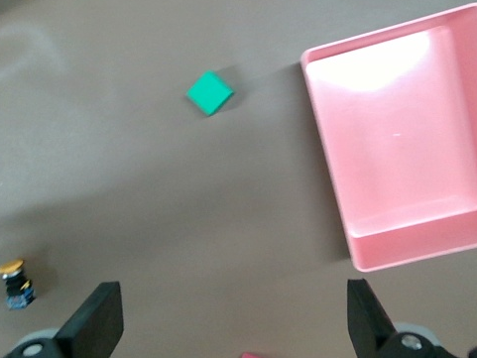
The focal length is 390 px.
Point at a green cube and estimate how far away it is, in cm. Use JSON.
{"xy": [210, 91], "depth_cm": 57.2}
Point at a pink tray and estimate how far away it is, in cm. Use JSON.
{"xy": [409, 96], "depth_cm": 59.9}
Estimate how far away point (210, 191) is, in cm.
64.7
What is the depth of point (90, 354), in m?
0.122
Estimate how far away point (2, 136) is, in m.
0.660
